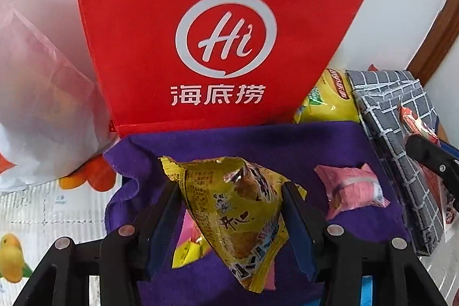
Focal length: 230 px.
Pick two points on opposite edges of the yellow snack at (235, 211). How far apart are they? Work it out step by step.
Actual size: about 4.5 cm
Opposite edges: (200, 231), (281, 187)
Size in pixels = sqrt((281 - 200)^2 + (231 - 187)^2) = 92 px
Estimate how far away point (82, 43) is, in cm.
23.2
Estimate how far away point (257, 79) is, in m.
0.22
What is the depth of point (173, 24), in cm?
15.2
